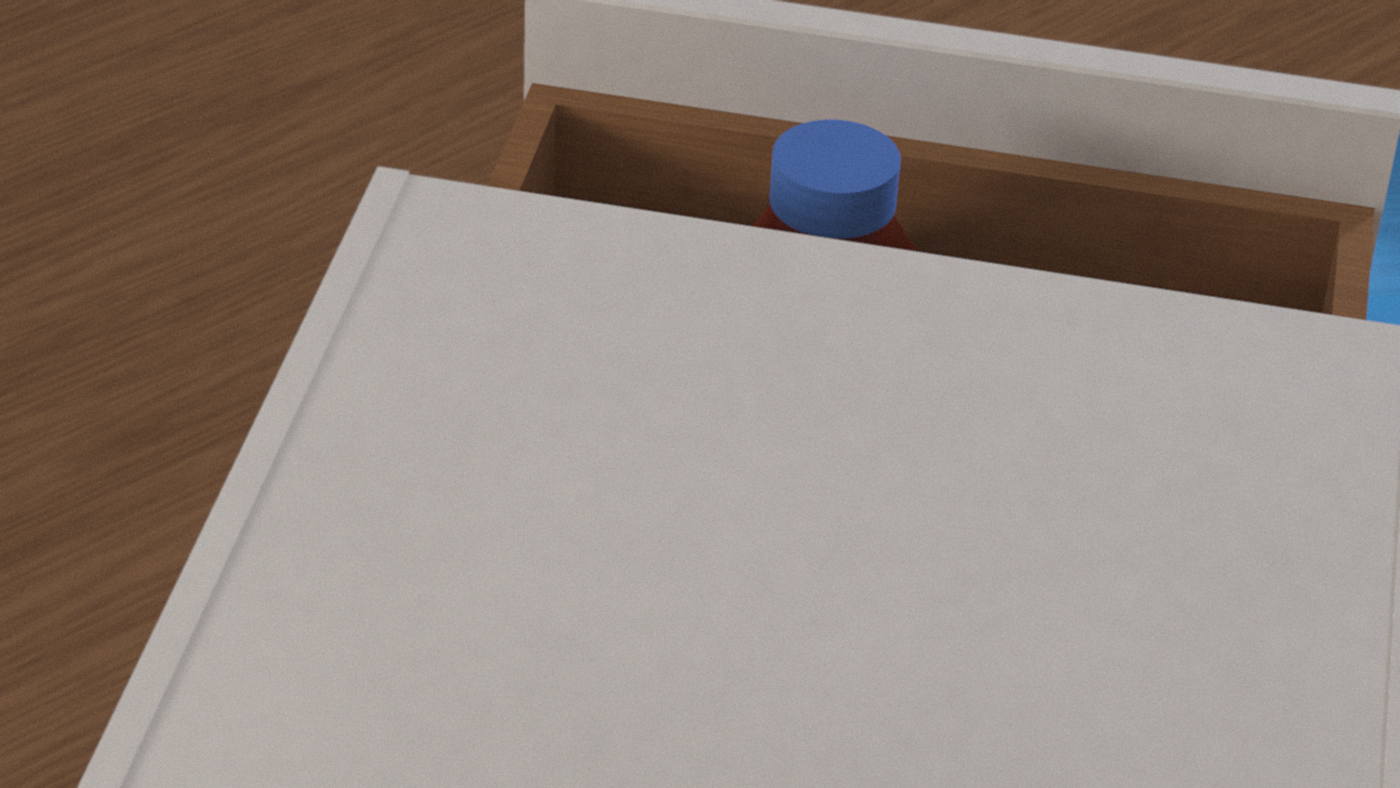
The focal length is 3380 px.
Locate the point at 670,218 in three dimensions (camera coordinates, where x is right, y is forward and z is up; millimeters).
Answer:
(-7, 748, 39)

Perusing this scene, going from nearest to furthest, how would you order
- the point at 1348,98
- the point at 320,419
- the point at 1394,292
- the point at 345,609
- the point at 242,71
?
the point at 345,609, the point at 320,419, the point at 1348,98, the point at 1394,292, the point at 242,71

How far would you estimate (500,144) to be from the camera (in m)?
2.840

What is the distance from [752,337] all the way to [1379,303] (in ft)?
1.942

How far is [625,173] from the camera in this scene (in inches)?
33.67

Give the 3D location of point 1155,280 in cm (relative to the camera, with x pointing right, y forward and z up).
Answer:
(11.4, 84.3, 2.8)

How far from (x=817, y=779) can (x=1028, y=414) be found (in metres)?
0.117

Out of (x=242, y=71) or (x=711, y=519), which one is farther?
(x=242, y=71)

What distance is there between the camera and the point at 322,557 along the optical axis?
0.656 meters

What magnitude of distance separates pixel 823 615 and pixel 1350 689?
101mm

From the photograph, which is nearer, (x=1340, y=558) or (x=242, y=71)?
(x=1340, y=558)

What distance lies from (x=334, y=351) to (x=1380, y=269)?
2.149ft

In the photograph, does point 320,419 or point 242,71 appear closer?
point 320,419

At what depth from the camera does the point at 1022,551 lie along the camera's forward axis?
0.667 metres

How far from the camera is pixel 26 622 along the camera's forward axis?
2362 mm

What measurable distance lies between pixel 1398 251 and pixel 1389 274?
0.011m

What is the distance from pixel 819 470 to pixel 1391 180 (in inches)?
25.48

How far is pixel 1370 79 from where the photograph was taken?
9.760ft

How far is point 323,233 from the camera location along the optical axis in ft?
8.962

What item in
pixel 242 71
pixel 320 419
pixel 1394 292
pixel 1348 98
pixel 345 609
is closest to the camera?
pixel 345 609

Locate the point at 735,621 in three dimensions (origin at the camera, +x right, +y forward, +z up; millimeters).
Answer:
(7, 647, -44)

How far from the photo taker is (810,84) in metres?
0.837

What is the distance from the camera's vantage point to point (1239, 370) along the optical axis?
71.5cm
